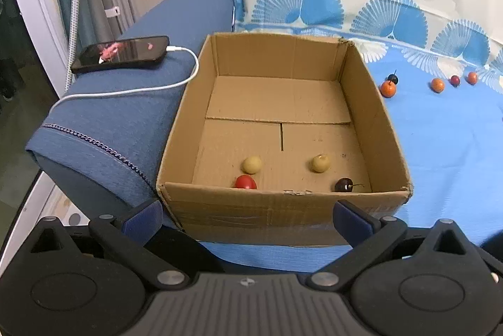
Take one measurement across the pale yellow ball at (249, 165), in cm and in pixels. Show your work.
Physical size ≈ 3.2 cm
Edge pixels: (240, 167), (262, 163)
Size in the image = √((262 - 240)² + (167 - 163)²) = 22 px
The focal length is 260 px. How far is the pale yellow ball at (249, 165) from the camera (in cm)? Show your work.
Depth = focal length · physical size / size in the image = 260 · 3.2 / 22 = 37.8 cm
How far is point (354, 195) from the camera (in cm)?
24.4
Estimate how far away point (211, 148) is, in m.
0.423
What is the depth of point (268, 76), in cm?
54.4
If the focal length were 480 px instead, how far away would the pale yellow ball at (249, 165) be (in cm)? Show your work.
Depth = focal length · physical size / size in the image = 480 · 3.2 / 22 = 69.8 cm
